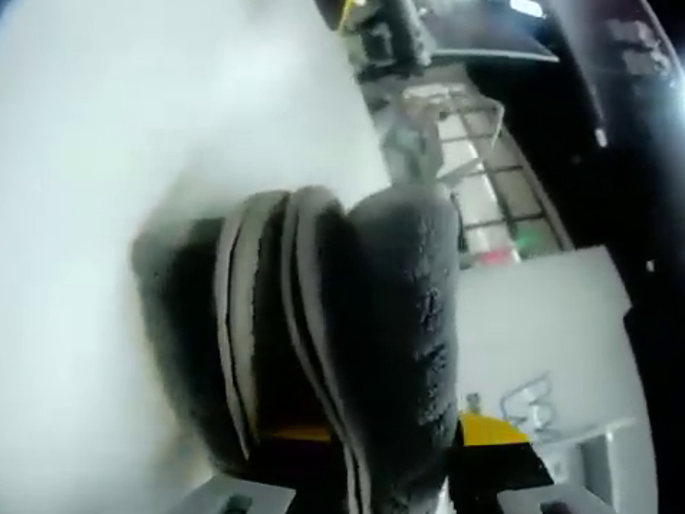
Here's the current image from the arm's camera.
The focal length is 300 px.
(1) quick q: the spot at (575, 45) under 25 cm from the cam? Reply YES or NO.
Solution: NO
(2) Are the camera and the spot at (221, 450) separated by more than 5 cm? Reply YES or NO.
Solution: YES
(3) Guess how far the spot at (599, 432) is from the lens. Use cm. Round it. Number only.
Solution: 117
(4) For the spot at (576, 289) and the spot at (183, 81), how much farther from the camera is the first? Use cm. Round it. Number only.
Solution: 212
